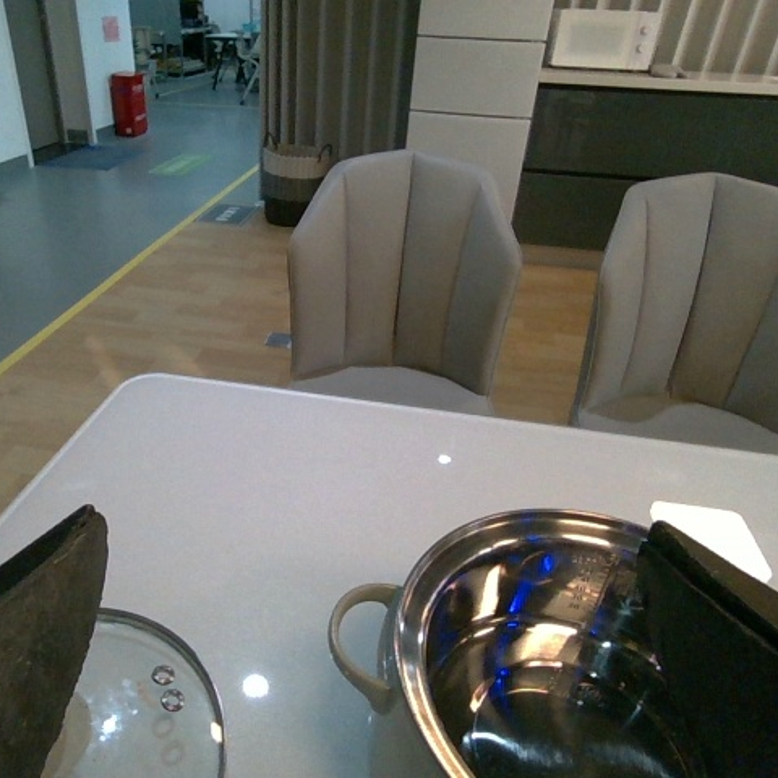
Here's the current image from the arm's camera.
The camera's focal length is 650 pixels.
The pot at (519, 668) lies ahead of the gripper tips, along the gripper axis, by 20.6 centimetres.
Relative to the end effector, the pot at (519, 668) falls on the right.
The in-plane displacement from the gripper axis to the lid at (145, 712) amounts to 12.6 centimetres to the left and 35.0 centimetres down.
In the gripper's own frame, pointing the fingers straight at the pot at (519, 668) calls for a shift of 13.1 centimetres to the right and 30.3 centimetres down.
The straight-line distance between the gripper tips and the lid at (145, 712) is 42.6 centimetres.
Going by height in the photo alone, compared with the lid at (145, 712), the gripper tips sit higher.
